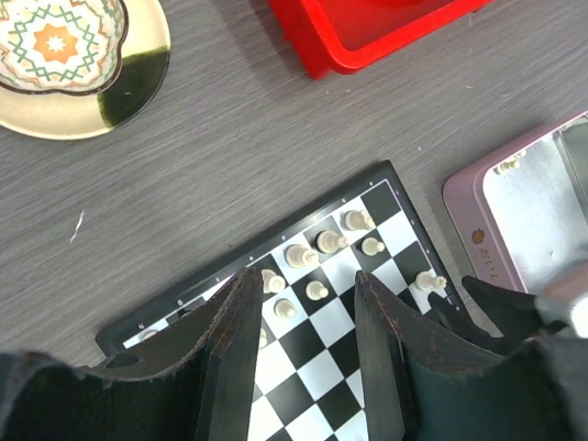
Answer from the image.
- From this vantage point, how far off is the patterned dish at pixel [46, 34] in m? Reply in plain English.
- 0.313 metres, roughly.
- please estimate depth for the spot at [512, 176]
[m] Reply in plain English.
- Somewhere near 0.454 metres.
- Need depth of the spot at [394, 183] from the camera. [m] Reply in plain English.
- Roughly 0.392 metres.
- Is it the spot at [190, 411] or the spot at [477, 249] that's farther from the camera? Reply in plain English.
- I'd go with the spot at [477, 249].
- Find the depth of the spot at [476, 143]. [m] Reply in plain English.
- Somewhere near 0.445 metres.
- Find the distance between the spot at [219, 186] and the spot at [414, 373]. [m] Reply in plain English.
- Looks like 0.308 metres.
